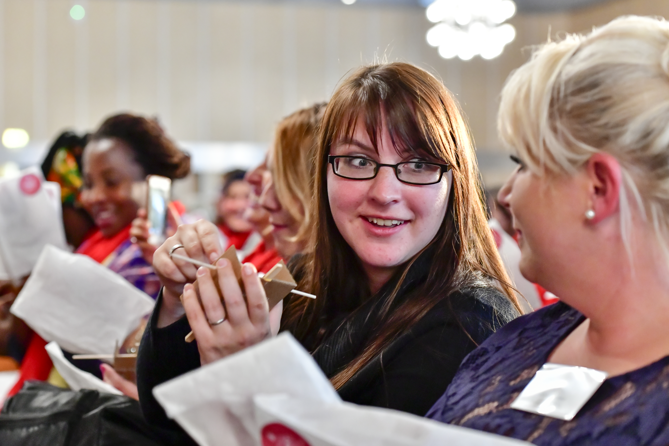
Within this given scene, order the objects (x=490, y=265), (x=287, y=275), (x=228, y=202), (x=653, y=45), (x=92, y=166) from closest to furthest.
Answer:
(x=653, y=45), (x=287, y=275), (x=490, y=265), (x=92, y=166), (x=228, y=202)

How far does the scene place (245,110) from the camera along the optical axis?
745cm

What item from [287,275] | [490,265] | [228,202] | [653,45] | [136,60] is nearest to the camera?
[653,45]

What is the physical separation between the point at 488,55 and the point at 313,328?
192 inches

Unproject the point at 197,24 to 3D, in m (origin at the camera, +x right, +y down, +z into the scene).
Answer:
(-1.49, -2.17, 7.32)

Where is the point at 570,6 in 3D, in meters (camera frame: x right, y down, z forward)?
(2.77, -2.53, 7.87)

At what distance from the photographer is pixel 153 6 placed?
7242 millimetres

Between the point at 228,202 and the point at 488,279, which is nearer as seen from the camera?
the point at 488,279

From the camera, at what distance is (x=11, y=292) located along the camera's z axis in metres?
2.45

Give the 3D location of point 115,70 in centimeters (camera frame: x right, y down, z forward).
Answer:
(-234, -163, 717)

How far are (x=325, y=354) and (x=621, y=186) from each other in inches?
24.8

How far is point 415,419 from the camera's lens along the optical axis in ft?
2.14

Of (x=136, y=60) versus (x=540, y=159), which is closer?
(x=540, y=159)

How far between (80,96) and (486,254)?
22.0 feet

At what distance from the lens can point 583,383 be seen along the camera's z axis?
0.81 meters

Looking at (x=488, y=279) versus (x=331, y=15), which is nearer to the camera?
(x=488, y=279)

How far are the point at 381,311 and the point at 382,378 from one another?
0.53 feet

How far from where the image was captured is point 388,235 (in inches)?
48.2

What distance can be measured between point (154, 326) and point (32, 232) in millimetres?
1408

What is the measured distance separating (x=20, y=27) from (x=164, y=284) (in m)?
6.74

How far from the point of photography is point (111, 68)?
282 inches

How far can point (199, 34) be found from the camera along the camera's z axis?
24.1 feet

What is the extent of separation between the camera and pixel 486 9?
5.57m
